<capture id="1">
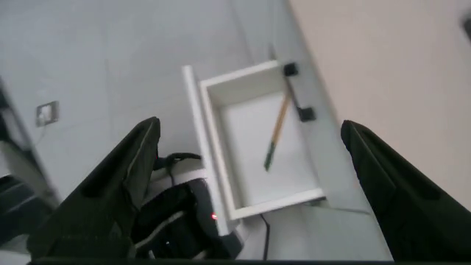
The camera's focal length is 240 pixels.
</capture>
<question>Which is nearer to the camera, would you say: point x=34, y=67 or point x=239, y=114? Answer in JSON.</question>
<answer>{"answer": "point x=239, y=114"}</answer>
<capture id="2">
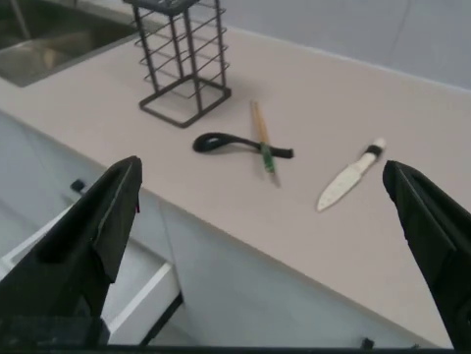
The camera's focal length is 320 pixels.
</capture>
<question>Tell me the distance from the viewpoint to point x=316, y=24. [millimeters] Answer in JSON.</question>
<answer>{"answer_mm": 820}</answer>
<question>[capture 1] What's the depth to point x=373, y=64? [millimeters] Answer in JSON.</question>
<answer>{"answer_mm": 262}</answer>
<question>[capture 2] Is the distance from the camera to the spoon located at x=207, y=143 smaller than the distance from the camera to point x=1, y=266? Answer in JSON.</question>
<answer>{"answer": true}</answer>
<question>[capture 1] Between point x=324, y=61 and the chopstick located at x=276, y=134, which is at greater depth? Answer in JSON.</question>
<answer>{"answer": "chopstick located at x=276, y=134"}</answer>
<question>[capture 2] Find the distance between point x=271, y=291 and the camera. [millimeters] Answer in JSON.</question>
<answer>{"answer_mm": 497}</answer>
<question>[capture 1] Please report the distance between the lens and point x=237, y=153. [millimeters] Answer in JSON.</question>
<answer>{"answer_mm": 673}</answer>
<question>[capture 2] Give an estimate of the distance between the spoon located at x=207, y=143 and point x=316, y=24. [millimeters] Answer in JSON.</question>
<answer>{"answer_mm": 500}</answer>
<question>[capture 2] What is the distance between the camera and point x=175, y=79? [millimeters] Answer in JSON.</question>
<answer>{"answer_mm": 739}</answer>
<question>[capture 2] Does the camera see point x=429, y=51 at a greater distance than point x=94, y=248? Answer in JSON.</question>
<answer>{"answer": true}</answer>
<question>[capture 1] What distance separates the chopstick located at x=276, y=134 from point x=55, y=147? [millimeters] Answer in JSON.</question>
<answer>{"answer_mm": 1201}</answer>
